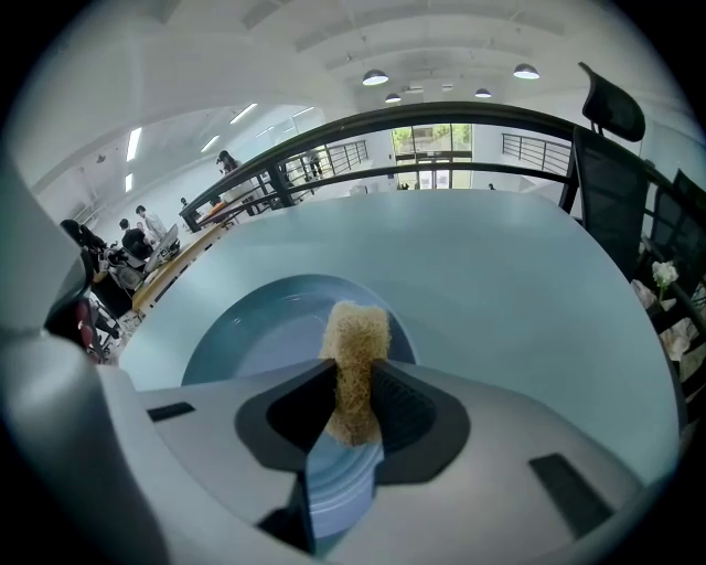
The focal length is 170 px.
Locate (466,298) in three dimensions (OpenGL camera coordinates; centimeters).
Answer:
(13.0, -2.9, -16.2)

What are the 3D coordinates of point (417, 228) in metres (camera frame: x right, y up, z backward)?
(0.124, 0.081, -0.287)

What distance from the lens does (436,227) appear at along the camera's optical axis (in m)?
0.28

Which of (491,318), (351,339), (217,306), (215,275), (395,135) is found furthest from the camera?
(395,135)

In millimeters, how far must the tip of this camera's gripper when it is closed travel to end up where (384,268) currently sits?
146

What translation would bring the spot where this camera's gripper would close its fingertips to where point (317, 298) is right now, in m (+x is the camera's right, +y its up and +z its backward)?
(-0.034, 0.021, -0.091)

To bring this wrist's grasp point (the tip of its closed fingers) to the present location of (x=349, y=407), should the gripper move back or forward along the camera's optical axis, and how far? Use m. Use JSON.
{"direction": "back", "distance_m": 0.019}

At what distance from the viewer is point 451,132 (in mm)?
4718

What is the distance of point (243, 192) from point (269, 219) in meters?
2.25

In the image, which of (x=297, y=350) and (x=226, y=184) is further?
(x=226, y=184)

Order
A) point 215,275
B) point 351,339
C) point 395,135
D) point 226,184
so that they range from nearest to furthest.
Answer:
1. point 351,339
2. point 215,275
3. point 226,184
4. point 395,135

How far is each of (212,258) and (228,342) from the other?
0.45 metres

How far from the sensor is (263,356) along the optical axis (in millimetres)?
164

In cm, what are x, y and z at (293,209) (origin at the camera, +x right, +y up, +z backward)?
(-22.0, 24.6, -59.6)

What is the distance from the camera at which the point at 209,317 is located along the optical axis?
0.24 meters

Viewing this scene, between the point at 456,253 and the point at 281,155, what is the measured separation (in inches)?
33.78

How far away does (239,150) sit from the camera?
4.32 meters

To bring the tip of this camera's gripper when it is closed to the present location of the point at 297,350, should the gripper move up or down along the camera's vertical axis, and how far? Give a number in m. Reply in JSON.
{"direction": "down", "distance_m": 0.030}

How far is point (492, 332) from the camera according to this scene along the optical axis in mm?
126

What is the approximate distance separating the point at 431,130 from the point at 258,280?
8111 mm

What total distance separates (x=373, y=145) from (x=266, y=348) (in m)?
8.11

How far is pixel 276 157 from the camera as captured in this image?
680mm

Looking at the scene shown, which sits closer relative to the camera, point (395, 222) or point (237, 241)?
point (395, 222)

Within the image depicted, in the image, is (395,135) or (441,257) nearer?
(441,257)

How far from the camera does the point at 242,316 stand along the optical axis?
19.3cm

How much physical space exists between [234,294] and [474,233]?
0.45 m

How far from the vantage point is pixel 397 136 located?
5.56m
